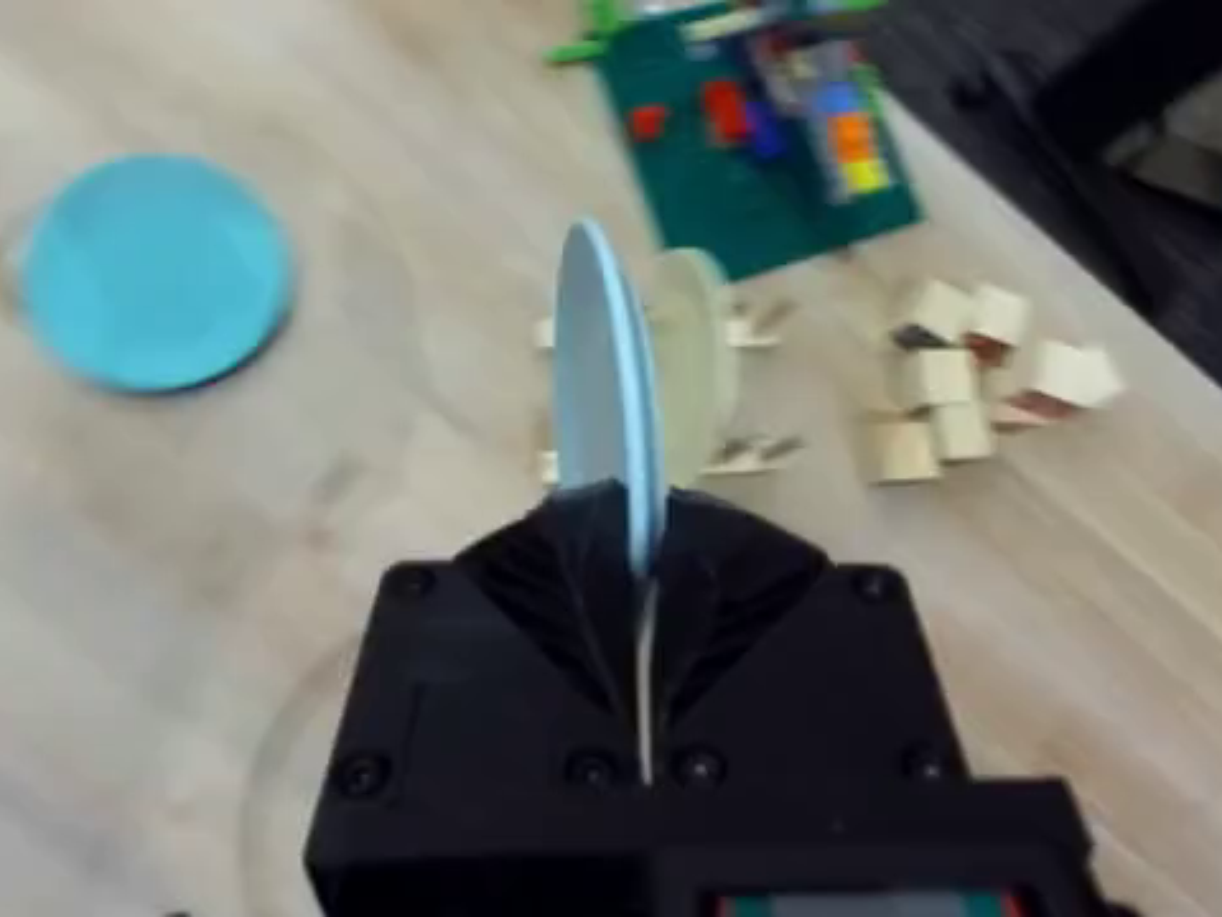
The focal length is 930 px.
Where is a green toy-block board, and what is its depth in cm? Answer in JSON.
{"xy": [757, 220], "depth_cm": 52.3}
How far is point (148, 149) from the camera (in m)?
0.454
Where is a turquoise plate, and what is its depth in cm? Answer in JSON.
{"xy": [154, 268], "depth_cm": 44.2}
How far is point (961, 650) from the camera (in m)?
0.514
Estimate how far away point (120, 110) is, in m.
0.454
